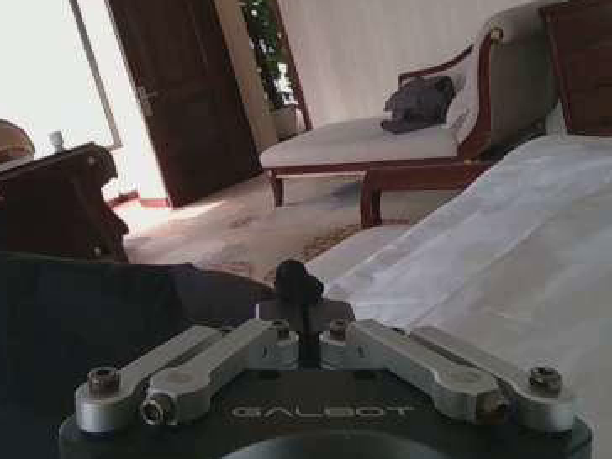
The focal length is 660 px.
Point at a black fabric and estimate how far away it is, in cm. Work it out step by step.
Pixel: (419, 105)
Edges: (385, 107), (451, 101)
Size in the image = √((451 - 385)² + (107 - 101)²) = 66 px
Real size ≈ 36.5 cm
Distance from the camera = focal length · real size / size in the image = 660 · 36.5 / 66 = 365.0 cm
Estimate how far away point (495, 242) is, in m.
1.049
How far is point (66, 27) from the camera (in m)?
5.667
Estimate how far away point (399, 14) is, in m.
4.022
